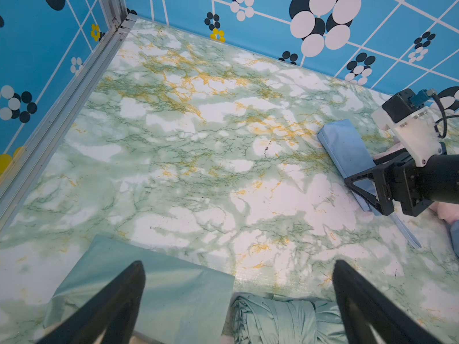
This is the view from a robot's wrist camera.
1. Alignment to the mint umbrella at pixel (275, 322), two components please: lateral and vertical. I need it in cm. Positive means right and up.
(+4.6, -16.4)
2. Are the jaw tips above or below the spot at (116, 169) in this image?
below
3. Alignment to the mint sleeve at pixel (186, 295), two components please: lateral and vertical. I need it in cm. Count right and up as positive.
(-5.3, -12.8)
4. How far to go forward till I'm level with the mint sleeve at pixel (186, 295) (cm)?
6.3
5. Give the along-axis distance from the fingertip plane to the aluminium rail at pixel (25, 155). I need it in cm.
21.7
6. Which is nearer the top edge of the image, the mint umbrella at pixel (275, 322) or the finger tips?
the finger tips
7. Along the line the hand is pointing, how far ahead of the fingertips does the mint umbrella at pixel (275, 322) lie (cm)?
5.6
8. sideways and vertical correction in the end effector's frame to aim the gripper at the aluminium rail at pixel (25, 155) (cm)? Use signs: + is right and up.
(-33.6, -4.2)
